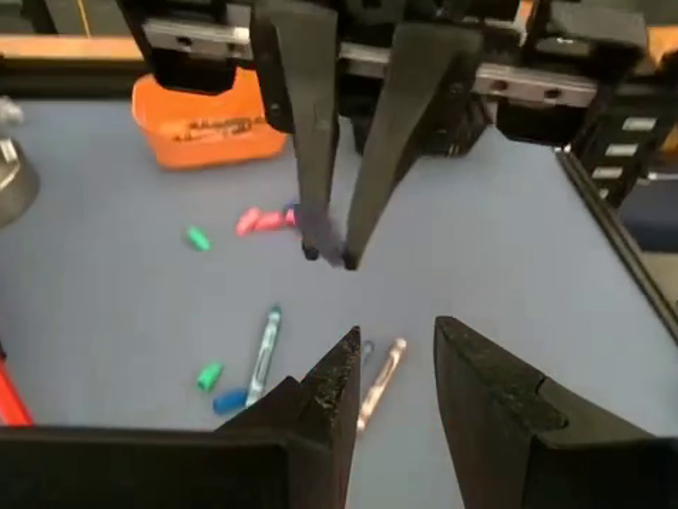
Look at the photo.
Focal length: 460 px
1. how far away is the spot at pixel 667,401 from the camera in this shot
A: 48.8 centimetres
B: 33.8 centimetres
B: 33.8 centimetres
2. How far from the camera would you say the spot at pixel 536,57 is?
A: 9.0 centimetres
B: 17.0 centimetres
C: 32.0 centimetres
B: 17.0 centimetres
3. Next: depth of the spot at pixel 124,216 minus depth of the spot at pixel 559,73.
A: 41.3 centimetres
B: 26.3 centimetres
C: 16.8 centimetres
B: 26.3 centimetres
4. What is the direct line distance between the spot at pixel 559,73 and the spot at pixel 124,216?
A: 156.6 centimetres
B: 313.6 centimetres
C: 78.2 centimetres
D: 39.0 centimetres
D: 39.0 centimetres
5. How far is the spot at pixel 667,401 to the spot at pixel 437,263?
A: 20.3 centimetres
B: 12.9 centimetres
A: 20.3 centimetres
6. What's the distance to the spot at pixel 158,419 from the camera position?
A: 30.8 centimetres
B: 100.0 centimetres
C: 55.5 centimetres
A: 30.8 centimetres
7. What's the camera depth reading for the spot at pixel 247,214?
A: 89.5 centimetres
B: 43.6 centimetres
B: 43.6 centimetres
